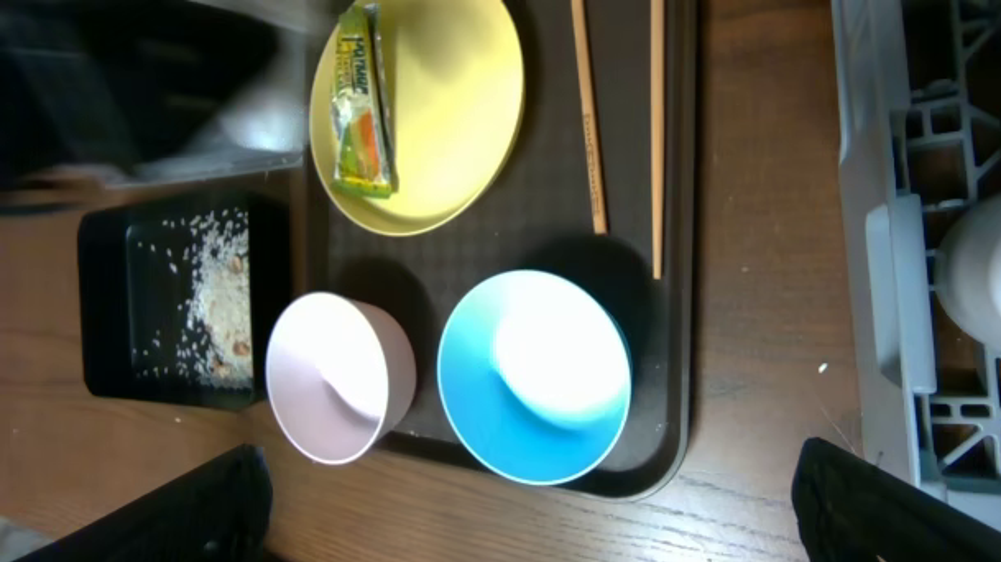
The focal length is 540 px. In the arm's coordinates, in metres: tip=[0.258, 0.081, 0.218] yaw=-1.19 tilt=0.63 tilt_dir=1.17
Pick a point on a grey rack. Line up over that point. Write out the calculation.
Grey rack: at (921, 247)
Where the gripper would land: (710, 358)
Error right in the picture ≈ 0.079 m
Error up in the picture ≈ 0.052 m
Picture right, in the arm's axes = (cos(yaw), sin(yaw)) = (cos(-1.19), sin(-1.19)) = (0.372, -0.928)
Picture up, in the arm's axes = (-sin(yaw), cos(yaw)) = (0.928, 0.372)
Move = error right × picture right + error up × picture up = 0.079 × (0.372, -0.928) + 0.052 × (0.928, 0.372) = (0.078, -0.054) m
Goal = tip + move = (0.258, 0.081) + (0.078, -0.054) = (0.336, 0.027) m
Length of the move = √(0.078² + (-0.054)²) = 0.095 m
Lined up before the move (within 0.02 m)? 0.095 ≥ 0.02, so no
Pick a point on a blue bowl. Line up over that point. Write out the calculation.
Blue bowl: at (535, 378)
Where the gripper would land: (710, 358)
Error right in the picture ≈ -0.107 m
Error up in the picture ≈ -0.019 m
Picture right, in the arm's axes = (cos(yaw), sin(yaw)) = (cos(-1.19), sin(-1.19)) = (0.372, -0.928)
Picture up, in the arm's axes = (-sin(yaw), cos(yaw)) = (0.928, 0.372)
Move = error right × picture right + error up × picture up = -0.107 × (0.372, -0.928) + (-0.019) × (0.928, 0.372) = (-0.057, 0.092) m
Goal = tip + move = (0.258, 0.081) + (-0.057, 0.092) = (0.201, 0.173) m
Length of the move = √((-0.057)² + 0.092²) = 0.108 m
Lined up before the move (within 0.02 m)? 0.108 ≥ 0.02, so no
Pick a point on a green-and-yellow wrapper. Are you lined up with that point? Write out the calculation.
Green-and-yellow wrapper: at (364, 101)
Where the gripper would land: (710, 358)
Error right in the picture ≈ -0.237 m
Error up in the picture ≈ 0.175 m
Picture right, in the arm's axes = (cos(yaw), sin(yaw)) = (cos(-1.19), sin(-1.19)) = (0.372, -0.928)
Picture up, in the arm's axes = (-sin(yaw), cos(yaw)) = (0.928, 0.372)
Move = error right × picture right + error up × picture up = -0.237 × (0.372, -0.928) + 0.175 × (0.928, 0.372) = (0.074, 0.285) m
Goal = tip + move = (0.258, 0.081) + (0.074, 0.285) = (0.332, 0.366) m
Length of the move = √(0.074² + 0.285²) = 0.294 m
Lined up (within 0.02 m)? 0.294 ≥ 0.02, so no
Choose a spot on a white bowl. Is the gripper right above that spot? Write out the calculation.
White bowl: at (337, 378)
Where the gripper would land: (710, 358)
Error right in the picture ≈ -0.271 m
Error up in the picture ≈ -0.031 m
Picture right, in the arm's axes = (cos(yaw), sin(yaw)) = (cos(-1.19), sin(-1.19)) = (0.372, -0.928)
Picture up, in the arm's axes = (-sin(yaw), cos(yaw)) = (0.928, 0.372)
Move = error right × picture right + error up × picture up = -0.271 × (0.372, -0.928) + (-0.031) × (0.928, 0.372) = (-0.130, 0.240) m
Goal = tip + move = (0.258, 0.081) + (-0.130, 0.240) = (0.128, 0.321) m
Length of the move = √((-0.130)² + 0.240²) = 0.273 m
Lined up (within 0.02 m)? 0.273 ≥ 0.02, so no
